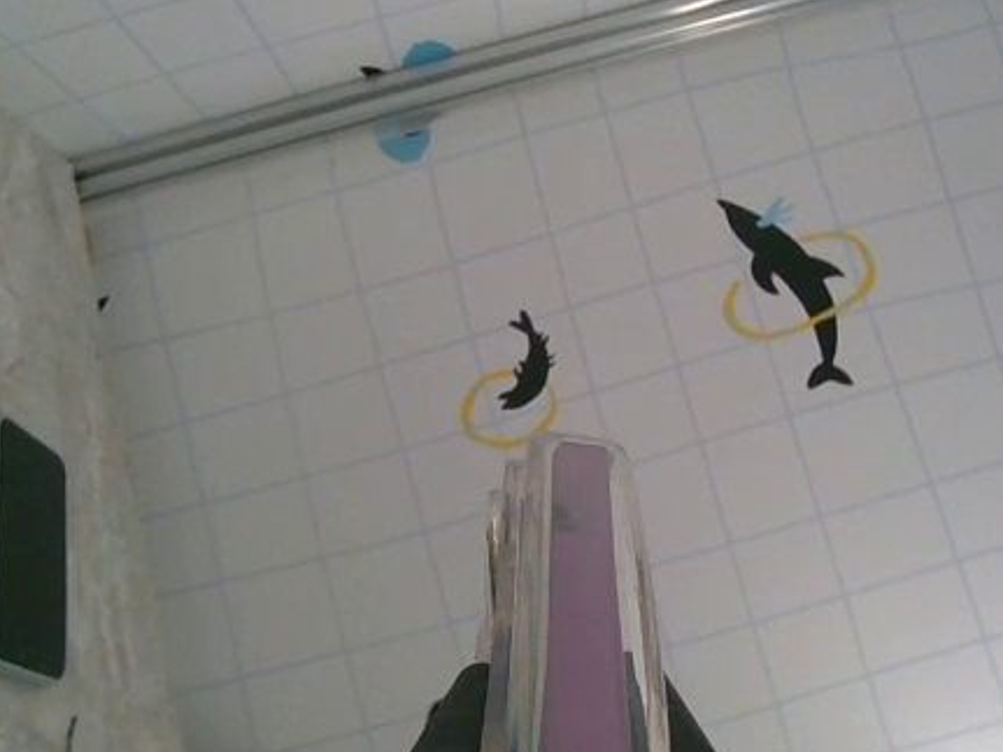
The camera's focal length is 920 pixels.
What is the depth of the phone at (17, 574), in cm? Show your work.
True size ≈ 14.9 cm
Opposite edges: (17, 424), (17, 678)
Size in the image = 678 - 424 = 254 px
Distance = focal length × true size / size in the image = 920 × 14.9 / 254 = 54.0 cm
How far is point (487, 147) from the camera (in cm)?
80.2
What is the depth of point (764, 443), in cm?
76.1
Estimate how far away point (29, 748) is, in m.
0.489
